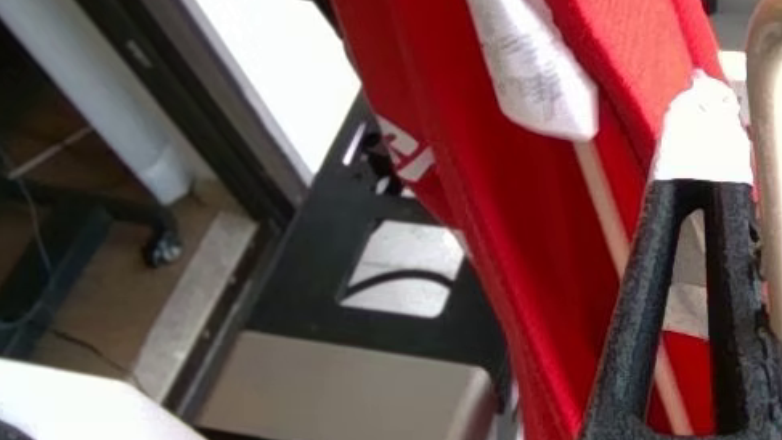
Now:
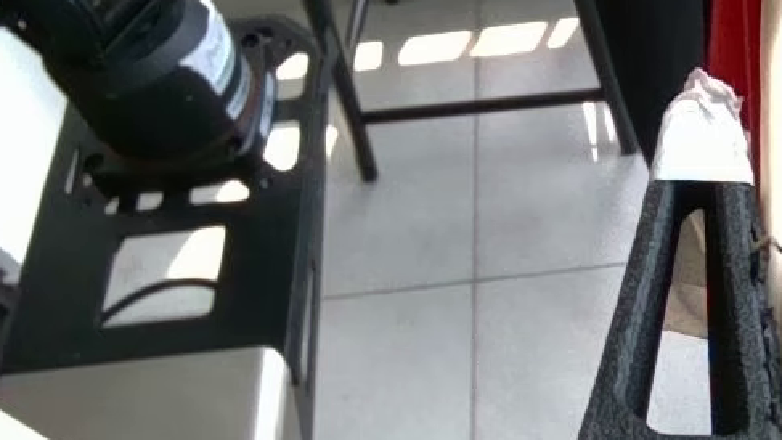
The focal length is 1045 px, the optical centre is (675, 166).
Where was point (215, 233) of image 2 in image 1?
[459, 236]
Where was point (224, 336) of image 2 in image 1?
[442, 344]
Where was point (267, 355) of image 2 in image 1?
[476, 374]
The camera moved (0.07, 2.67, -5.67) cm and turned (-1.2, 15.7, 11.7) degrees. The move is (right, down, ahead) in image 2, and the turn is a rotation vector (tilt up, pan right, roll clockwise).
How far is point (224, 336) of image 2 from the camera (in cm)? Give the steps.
In image 1: (442, 344)
Lens distortion: small
With the camera's turn undone = (442, 344) rotated by (1.2, -15.7, -11.7) degrees = (162, 417)
Parallax in y = 417 - 336 = 81 px
Pixels from centre = 417 - 166 = 251 px
Depth = (focal length * move down - pixels from centre * move ahead) / parallax = (1045 * 2.67 - 251 * (-5.67)) / 81 = (2790.15 - (-1423.17)) / 81 = 4213.32 / 81 = 52.0 cm
